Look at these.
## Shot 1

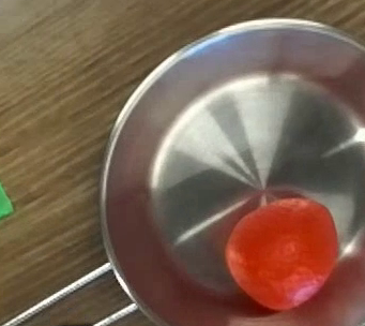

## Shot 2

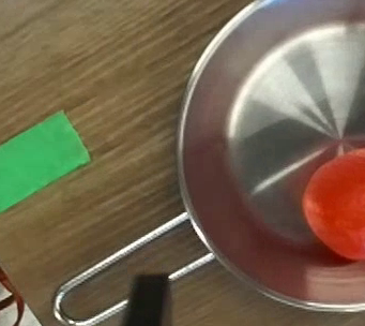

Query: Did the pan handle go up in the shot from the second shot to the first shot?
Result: no
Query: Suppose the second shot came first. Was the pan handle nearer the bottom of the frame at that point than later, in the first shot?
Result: no
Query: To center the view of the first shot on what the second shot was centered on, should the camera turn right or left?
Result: left
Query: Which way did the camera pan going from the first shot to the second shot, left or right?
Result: left
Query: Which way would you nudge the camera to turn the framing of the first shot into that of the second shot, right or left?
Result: left
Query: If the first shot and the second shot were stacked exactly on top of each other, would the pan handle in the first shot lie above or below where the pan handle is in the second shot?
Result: below
